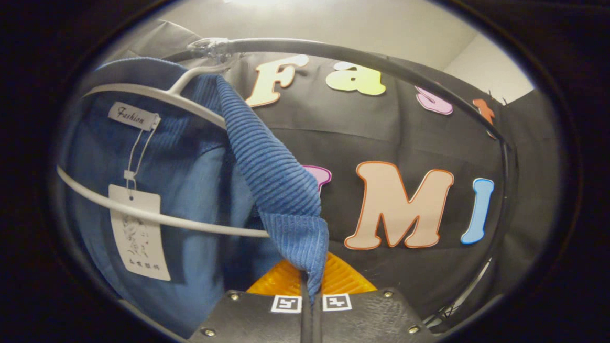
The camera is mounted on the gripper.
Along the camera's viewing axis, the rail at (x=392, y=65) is 0.114 m out.
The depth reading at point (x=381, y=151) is 0.471 m.
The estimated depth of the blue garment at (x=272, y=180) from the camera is 0.099 m.
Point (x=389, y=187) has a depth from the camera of 0.434 m.
